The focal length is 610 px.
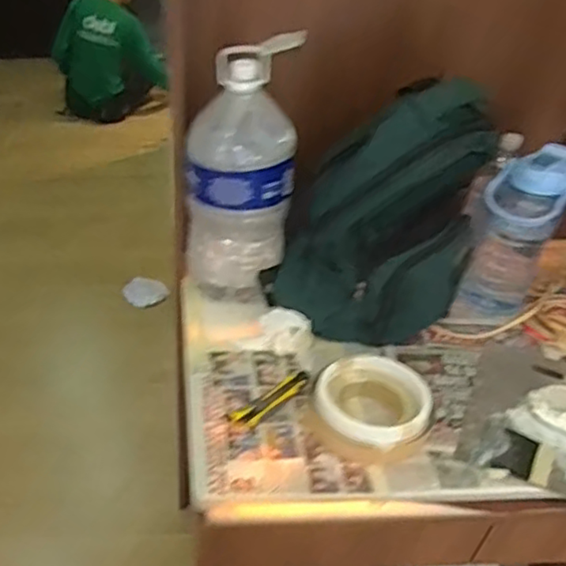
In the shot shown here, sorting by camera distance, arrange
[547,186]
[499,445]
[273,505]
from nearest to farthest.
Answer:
[273,505] < [499,445] < [547,186]

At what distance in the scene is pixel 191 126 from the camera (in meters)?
1.033

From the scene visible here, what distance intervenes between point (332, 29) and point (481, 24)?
0.271 metres

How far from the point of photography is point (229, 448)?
0.878 metres

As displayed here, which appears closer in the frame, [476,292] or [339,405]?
[339,405]

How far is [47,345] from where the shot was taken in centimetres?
228.5

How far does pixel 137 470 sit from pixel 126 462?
5.2 cm

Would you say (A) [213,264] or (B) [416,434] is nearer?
(B) [416,434]

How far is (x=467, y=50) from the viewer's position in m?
1.229

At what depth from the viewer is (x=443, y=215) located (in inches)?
41.65

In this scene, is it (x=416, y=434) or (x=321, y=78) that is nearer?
(x=416, y=434)

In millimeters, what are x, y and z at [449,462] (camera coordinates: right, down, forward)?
(233, 264, 909)

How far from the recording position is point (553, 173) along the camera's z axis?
1.077 meters

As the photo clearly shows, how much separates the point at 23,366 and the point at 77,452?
0.460 metres

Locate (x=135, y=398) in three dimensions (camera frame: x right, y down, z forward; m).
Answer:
(-0.544, 0.426, 2.151)

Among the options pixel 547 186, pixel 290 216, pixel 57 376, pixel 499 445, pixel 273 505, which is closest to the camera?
pixel 273 505

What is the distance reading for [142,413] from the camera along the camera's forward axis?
2.113 m

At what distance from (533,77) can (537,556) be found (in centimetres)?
84.6

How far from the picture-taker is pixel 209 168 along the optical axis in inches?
40.19

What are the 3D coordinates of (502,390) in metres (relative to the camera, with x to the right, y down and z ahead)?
(0.341, 0.182, 1.043)

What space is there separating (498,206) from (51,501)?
1.513m

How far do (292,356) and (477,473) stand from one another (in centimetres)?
33.0

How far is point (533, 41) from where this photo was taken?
1.246m
